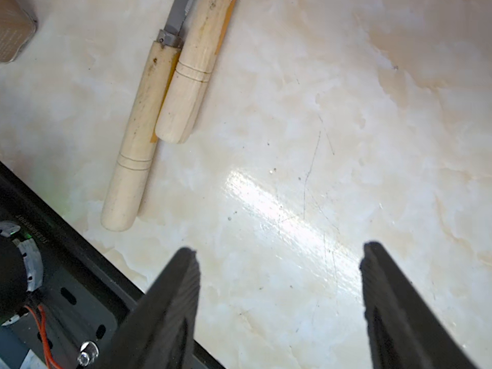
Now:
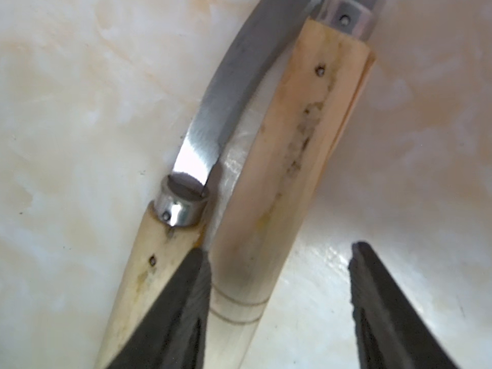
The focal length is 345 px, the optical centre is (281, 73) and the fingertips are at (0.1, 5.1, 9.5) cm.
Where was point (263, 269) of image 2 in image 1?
[202, 52]
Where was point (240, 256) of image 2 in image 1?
[191, 46]
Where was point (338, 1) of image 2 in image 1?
out of view
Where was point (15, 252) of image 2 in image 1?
[85, 91]
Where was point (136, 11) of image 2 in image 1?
out of view
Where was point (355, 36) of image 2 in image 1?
out of view
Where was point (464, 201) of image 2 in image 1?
[295, 28]
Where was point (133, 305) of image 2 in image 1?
[146, 82]
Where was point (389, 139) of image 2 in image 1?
[261, 3]
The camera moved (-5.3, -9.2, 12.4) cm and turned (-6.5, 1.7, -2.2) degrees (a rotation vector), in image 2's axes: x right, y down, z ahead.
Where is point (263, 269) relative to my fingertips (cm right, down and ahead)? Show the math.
Match in image 1: (202, 52)
Lens distortion: small
Without the rotation = (202, 52) rotated by (6.5, -1.7, 2.2) degrees = (192, 9)
Shift in y = 9 − 269 = -260 px
Pixels from centre = 9 − 73 = -64 px
Depth = (focal length × move down − pixels from centre × move ahead) / shift = (345 × (-9.2) − (-64) × 12.4) / (-260) = (-3174 − (-793.6)) / (-260) = -2380.4 / (-260) = 9.2 cm
Right of the camera ≈ -0.5 cm
Down from the camera ≈ 4.9 cm
From the fingertips = (right, down, depth) − fingertips = (-0.5, 4.9, 9.2) − (0.1, 5.1, 9.5) = (-0.6, -0.2, -0.3) cm
Would the fingertips close on that exact spot? yes
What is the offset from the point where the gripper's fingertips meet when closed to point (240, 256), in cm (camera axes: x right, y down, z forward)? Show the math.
Match in image 1: (191, 46)
Lens distortion: small
Without the rotation = (191, 46) rotated by (6.5, -1.7, 2.2) degrees = (180, 2)
Shift in y = 2 − 256 = -254 px
Pixels from centre = 2 − 73 = -71 px
Depth = (focal length × move down − pixels from centre × move ahead) / shift = (345 × (-9.2) − (-71) × 12.4) / (-254) = (-3174 − (-880.4)) / (-254) = -2293.6 / (-254) = 9.0 cm
Right of the camera ≈ -1.1 cm
Down from the camera ≈ 4.5 cm
From the fingertips = (right, down, depth) − fingertips = (-1.1, 4.5, 9.0) − (0.1, 5.1, 9.5) = (-1.2, -0.6, -0.5) cm
Would the fingertips close on that exact spot? yes
